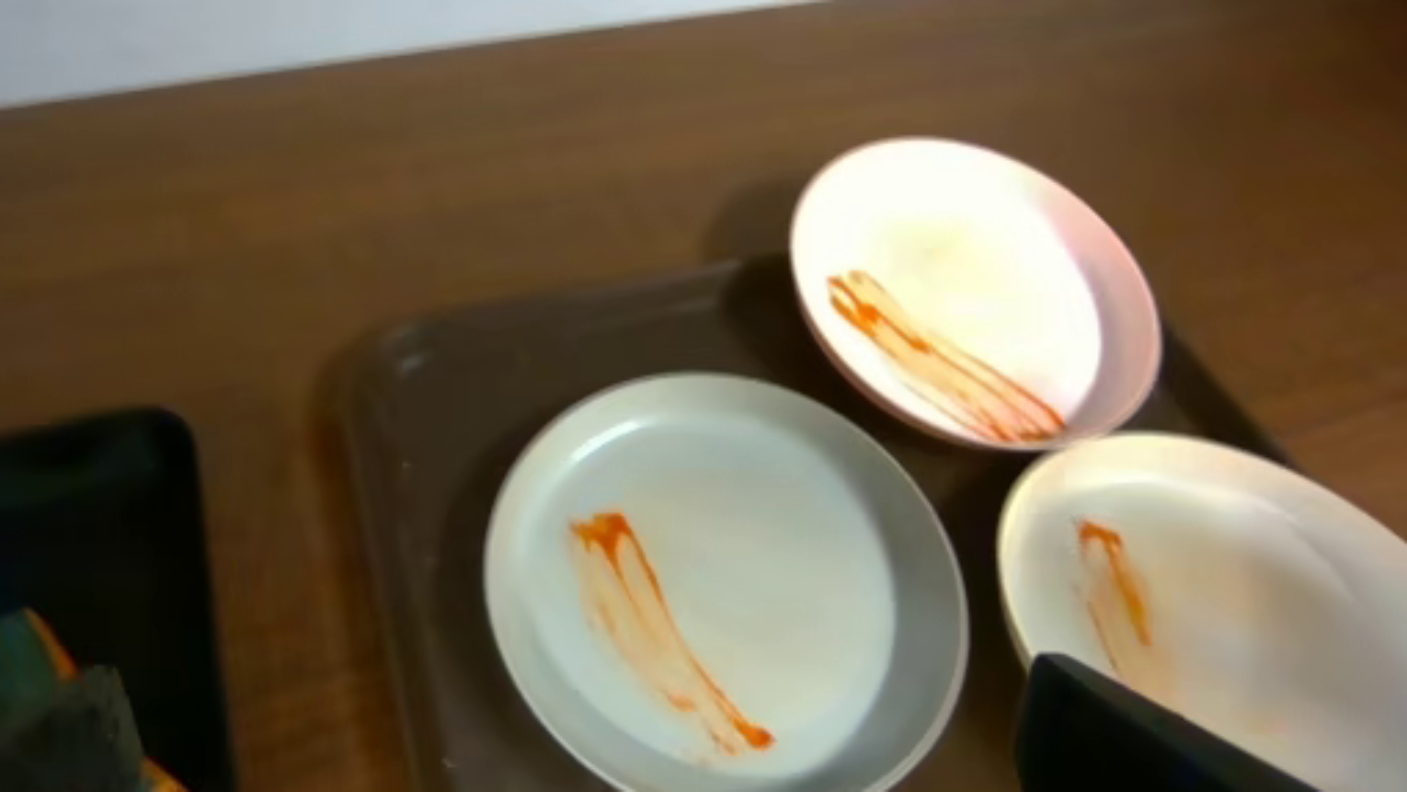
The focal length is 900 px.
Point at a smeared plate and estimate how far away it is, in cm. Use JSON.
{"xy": [784, 525], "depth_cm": 38.9}
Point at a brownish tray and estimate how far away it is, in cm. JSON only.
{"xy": [453, 390], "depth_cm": 42.0}
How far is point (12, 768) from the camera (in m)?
0.075
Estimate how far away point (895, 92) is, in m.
0.595
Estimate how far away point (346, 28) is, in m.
0.555
